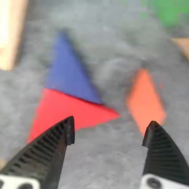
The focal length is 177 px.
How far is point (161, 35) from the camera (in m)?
0.144
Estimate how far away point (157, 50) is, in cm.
14.9
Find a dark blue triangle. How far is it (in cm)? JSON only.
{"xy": [66, 67], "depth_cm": 15.1}
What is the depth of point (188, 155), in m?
0.198
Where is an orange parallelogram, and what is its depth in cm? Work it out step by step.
Position in the image: (146, 100)
Edge pixels: (128, 108), (158, 95)
Apparent size = √((158 - 128)² + (108 - 95)²) = 33 px
Real size ≈ 3.0 cm
Depth = focal length × real size / apparent size = 177 × 3.0 / 33 = 16.1 cm
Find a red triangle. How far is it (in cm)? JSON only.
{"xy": [72, 112], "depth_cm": 16.9}
